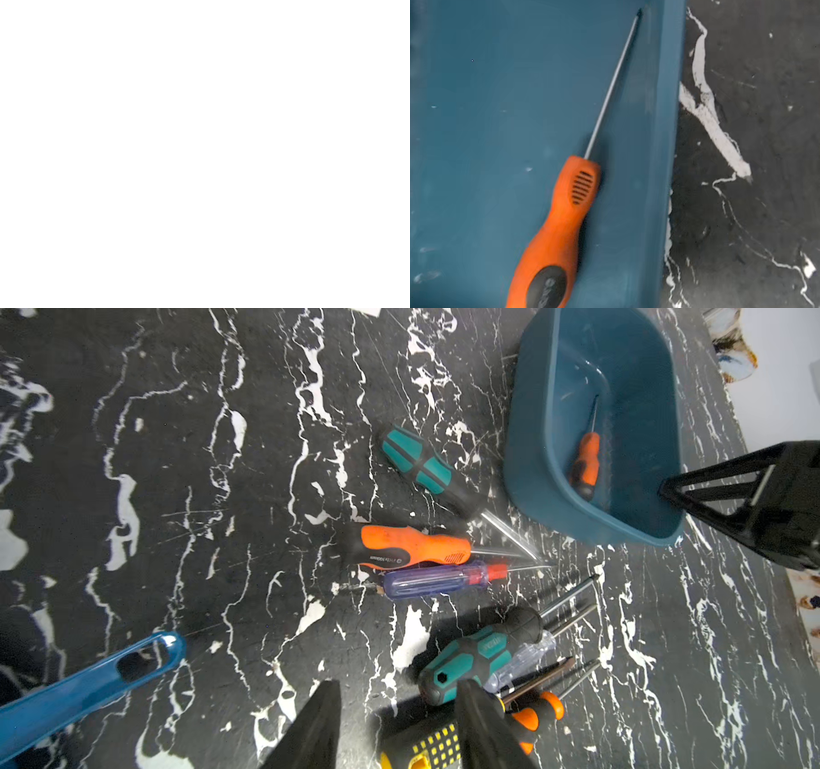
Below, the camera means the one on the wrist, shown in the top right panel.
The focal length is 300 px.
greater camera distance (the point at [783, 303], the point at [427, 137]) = point at [427, 137]
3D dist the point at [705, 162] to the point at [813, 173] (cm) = 5.2
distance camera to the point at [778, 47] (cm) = 14.2
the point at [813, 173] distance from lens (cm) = 12.9
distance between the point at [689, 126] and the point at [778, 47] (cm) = 5.6
